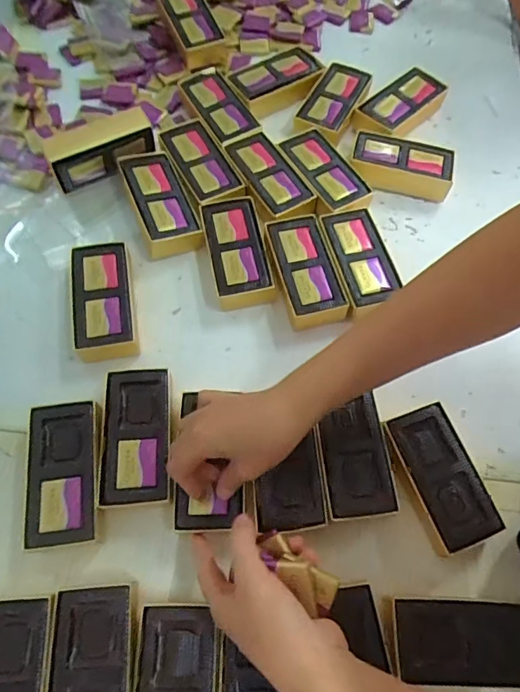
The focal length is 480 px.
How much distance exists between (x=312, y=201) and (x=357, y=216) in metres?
0.050

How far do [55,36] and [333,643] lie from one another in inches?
30.10

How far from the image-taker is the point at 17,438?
0.422 meters

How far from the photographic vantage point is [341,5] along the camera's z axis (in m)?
0.686

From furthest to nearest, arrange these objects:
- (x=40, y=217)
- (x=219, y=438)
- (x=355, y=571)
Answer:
(x=40, y=217) → (x=355, y=571) → (x=219, y=438)

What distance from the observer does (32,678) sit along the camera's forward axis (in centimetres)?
33.1

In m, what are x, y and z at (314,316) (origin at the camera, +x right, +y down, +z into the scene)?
(0.053, -0.029, 0.467)

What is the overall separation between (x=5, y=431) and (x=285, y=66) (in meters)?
0.522

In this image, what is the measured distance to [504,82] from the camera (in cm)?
63.9

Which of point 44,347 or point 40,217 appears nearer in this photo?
point 44,347

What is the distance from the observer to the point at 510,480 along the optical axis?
1.390 ft

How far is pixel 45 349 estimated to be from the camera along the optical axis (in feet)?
1.518

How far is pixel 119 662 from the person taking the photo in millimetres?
334

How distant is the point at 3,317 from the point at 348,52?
571 millimetres

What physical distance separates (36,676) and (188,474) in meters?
0.170

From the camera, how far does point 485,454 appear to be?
17.11 inches

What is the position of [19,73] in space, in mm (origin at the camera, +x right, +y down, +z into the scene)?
(-308, -349, 612)

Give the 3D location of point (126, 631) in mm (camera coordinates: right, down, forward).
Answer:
(-95, 204, 342)

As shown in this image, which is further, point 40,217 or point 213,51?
point 213,51

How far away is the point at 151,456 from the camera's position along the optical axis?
39.2 cm

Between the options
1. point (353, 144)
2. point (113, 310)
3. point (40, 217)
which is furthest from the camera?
point (353, 144)

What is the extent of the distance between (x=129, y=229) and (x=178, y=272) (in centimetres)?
8.0

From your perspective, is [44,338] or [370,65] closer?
[44,338]
